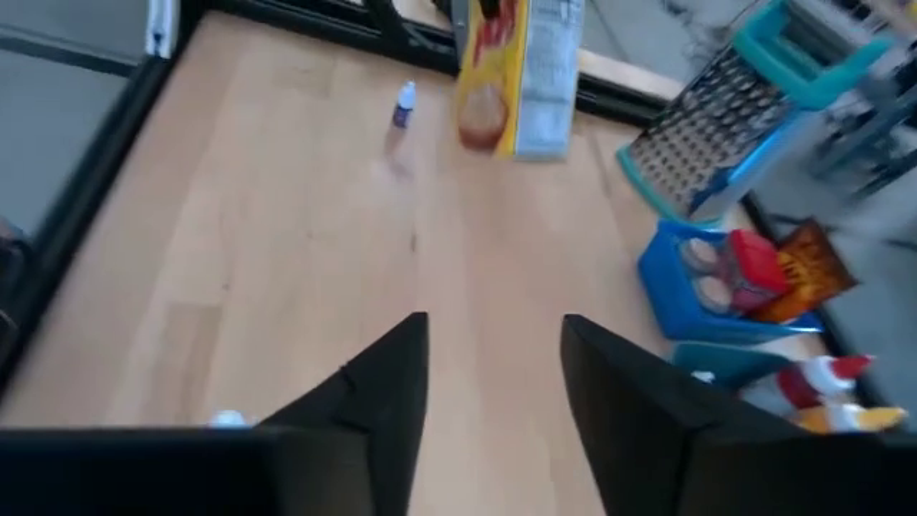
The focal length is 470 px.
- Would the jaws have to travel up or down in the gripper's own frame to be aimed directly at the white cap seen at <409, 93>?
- up
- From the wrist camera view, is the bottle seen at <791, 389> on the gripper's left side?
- nope
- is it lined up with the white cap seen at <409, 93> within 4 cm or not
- nope
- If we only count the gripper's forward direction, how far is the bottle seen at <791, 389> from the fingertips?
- about 20.7 cm
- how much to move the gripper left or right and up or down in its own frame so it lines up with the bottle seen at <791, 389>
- right 25.2 cm, then down 17.1 cm
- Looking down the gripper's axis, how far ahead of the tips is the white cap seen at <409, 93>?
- about 41.4 cm
